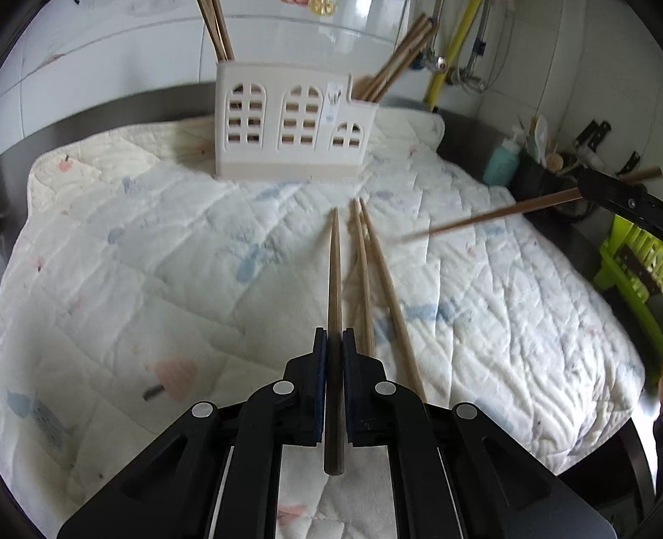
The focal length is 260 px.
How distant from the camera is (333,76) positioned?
226 millimetres

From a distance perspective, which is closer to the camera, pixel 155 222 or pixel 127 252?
pixel 127 252

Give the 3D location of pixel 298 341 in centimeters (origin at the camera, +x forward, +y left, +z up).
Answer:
(15.3, 2.0, -4.3)

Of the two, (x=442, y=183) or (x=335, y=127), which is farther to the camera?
(x=442, y=183)

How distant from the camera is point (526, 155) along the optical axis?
1.343ft

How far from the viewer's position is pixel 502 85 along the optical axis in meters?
0.438

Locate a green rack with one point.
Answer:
[640, 258]

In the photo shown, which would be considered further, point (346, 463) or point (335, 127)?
point (335, 127)

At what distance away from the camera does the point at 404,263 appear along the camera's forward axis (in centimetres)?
22.4

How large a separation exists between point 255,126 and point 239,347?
0.229 m

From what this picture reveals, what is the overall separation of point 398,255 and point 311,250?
77 millimetres

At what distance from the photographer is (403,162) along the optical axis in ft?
1.423

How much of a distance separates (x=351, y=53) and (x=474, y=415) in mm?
491

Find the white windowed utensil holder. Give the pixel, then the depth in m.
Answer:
(290, 125), 0.258 m

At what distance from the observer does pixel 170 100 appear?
0.838 feet

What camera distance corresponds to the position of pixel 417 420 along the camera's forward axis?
0.205ft

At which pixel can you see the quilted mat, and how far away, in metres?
(141,271), 0.164 metres

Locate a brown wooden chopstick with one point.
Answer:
(334, 271)

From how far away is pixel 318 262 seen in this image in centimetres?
20.6

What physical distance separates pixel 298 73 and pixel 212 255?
20.1 cm

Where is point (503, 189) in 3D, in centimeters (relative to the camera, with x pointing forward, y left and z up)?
(40.2, -32.2, 15.1)
